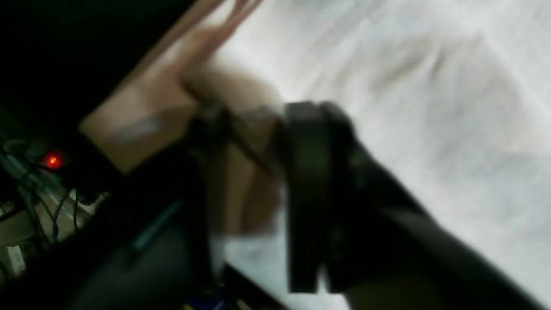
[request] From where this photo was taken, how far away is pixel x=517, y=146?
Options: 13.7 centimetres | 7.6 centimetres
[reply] 13.7 centimetres
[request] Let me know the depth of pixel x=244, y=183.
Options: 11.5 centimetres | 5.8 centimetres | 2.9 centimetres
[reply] 11.5 centimetres
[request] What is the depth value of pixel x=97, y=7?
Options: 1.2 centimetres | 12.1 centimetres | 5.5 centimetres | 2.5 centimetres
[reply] 12.1 centimetres
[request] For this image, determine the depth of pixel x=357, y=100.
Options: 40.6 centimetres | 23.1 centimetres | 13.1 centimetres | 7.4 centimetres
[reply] 13.1 centimetres
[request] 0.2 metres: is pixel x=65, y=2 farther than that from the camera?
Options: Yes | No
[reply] No
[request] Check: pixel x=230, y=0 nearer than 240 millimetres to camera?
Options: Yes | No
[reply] Yes
